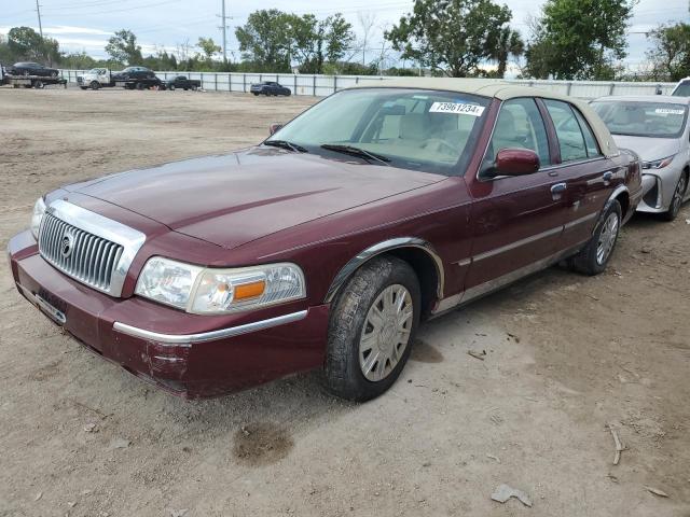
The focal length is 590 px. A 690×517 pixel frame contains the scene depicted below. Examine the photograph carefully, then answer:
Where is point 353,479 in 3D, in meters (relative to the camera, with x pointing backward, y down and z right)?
(-2.52, 0.95, 0.03)

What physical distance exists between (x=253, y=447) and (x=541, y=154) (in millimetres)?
2773

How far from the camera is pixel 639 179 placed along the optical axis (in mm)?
5789

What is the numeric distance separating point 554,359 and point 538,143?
149cm

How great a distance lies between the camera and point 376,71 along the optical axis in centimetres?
6294

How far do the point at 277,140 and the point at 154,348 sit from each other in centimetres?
227

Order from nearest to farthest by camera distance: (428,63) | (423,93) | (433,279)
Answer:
(433,279) → (423,93) → (428,63)

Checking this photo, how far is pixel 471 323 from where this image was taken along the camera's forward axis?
417 cm

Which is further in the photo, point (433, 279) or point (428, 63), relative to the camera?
point (428, 63)

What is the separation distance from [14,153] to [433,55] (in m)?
52.6

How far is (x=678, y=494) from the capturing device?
2.53 metres

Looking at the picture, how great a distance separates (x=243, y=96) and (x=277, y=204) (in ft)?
152

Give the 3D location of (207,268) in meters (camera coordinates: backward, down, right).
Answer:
(-2.34, 0.04, -0.54)

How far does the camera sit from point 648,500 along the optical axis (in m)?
2.49

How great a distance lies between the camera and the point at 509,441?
2.84 metres

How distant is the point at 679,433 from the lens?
2.97m

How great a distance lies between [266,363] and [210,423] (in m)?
0.61

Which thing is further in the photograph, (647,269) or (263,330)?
(647,269)

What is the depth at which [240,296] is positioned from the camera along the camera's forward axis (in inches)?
93.0

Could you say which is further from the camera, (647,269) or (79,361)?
(647,269)

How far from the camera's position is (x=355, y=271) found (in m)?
2.82

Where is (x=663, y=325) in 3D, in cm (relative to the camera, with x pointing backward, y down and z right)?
(-432, 49, 233)

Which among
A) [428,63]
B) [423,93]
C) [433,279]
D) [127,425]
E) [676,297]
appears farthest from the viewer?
[428,63]
